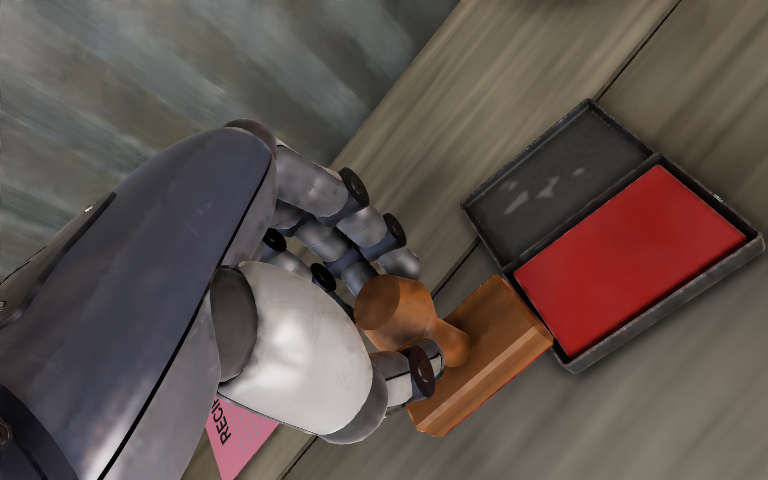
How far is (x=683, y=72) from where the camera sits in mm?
312

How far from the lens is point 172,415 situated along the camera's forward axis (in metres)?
0.078

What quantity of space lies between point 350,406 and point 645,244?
0.209 meters

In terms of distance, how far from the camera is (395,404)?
0.153 meters

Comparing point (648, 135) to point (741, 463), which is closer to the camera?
point (741, 463)

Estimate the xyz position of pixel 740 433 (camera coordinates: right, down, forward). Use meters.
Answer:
(0.152, 0.083, 0.221)

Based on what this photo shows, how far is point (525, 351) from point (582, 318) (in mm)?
77

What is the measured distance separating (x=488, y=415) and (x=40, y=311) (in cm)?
25.9

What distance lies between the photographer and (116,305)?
3.12 inches

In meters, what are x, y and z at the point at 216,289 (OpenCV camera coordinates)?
(-0.031, 0.009, 0.096)

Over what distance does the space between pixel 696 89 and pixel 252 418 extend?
38.4 cm

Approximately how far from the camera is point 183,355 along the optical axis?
0.269 feet

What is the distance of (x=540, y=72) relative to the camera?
0.386 metres

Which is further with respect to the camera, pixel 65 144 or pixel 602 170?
pixel 65 144

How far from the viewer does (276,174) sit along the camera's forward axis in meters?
0.131

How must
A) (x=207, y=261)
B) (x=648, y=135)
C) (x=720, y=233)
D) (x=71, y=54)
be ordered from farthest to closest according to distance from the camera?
(x=71, y=54) > (x=648, y=135) > (x=720, y=233) > (x=207, y=261)

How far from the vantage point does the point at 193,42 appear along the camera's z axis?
42.5cm

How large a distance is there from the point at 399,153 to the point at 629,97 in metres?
0.186

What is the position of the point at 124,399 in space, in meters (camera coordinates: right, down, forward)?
(-0.036, 0.022, 0.072)

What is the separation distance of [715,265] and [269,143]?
214 millimetres

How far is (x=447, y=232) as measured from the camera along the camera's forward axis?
37.3 centimetres

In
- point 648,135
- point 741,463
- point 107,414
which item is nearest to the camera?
point 107,414

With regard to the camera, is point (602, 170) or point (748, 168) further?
point (602, 170)
